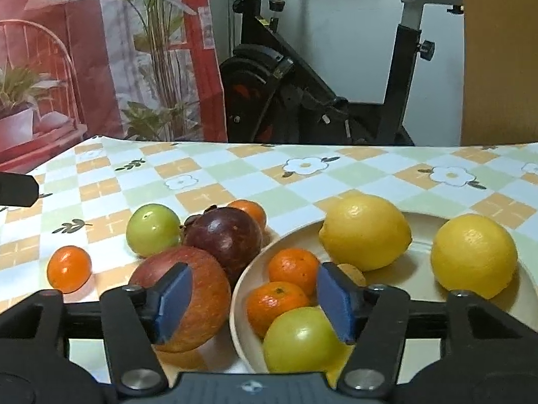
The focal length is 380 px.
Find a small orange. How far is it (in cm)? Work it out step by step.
Location: (267, 302)
Edges: (248, 320), (297, 285)
Size in pixels = sqrt((297 - 248)^2 + (320 - 285)^2) = 60 px
Actual size ≈ 3.6 cm
Distance = focal length * actual size / size in pixels = 380 * 3.6 / 60 = 22.8 cm
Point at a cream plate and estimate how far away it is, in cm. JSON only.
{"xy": [411, 272], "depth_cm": 25.8}
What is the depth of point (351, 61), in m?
1.339
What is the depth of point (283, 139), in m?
1.330
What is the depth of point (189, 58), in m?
1.197
